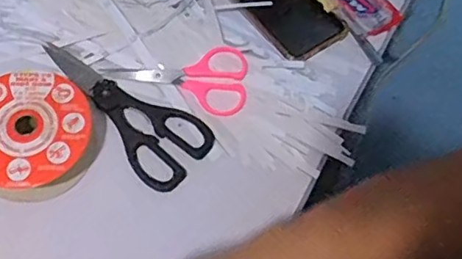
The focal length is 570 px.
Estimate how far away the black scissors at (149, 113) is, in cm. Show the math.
Opposite edges: (45, 44), (183, 181)
Physical size across the line of sight ≈ 18.6 cm
Apparent size = √((183 − 45)² + (181 − 44)²) = 194 px
Distance from the camera = focal length × physical size / apparent size = 570 × 18.6 / 194 = 54.6 cm
